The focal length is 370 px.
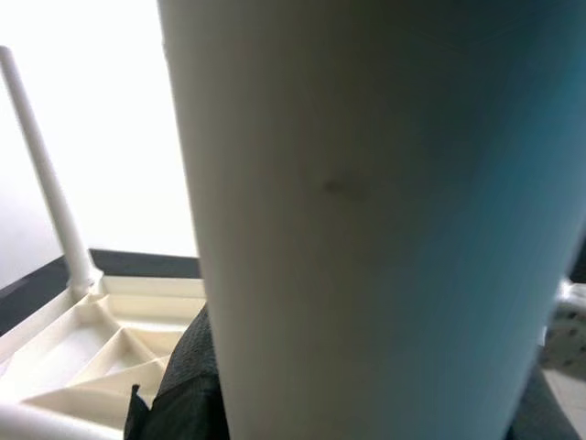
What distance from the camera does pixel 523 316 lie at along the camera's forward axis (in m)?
0.062

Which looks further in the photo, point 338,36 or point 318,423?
point 318,423

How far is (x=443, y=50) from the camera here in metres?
0.044

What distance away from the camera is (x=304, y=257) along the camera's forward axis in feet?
0.177

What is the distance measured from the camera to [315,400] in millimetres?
63

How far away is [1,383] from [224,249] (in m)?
0.543

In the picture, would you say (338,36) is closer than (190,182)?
Yes

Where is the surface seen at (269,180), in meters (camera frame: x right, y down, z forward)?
(-0.004, -0.006, 0.052)

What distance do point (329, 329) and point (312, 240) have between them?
0.048ft

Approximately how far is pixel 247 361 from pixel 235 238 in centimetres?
2.3

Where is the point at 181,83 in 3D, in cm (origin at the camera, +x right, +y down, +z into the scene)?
(-1.7, -2.1, 5.6)

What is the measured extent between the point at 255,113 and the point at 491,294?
0.044 metres

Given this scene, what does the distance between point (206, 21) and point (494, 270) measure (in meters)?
0.054

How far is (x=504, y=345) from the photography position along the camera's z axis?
0.202ft

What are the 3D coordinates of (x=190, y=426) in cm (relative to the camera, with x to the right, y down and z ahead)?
(-1.7, 3.4, 6.1)

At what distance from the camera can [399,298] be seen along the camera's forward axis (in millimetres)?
53

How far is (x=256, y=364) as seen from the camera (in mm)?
64

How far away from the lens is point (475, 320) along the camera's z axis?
0.186ft

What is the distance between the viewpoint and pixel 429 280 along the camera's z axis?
0.052 meters

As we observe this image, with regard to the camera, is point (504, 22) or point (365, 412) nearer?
point (504, 22)
